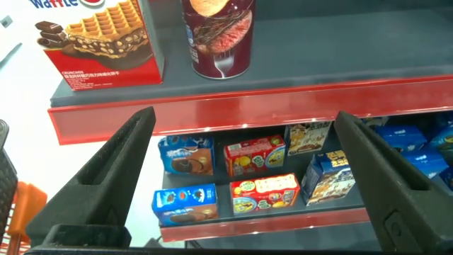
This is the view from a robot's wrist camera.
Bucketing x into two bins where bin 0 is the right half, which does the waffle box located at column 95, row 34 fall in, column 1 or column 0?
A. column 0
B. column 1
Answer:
B.
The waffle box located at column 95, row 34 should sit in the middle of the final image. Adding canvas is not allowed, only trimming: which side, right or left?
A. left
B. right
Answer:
B.
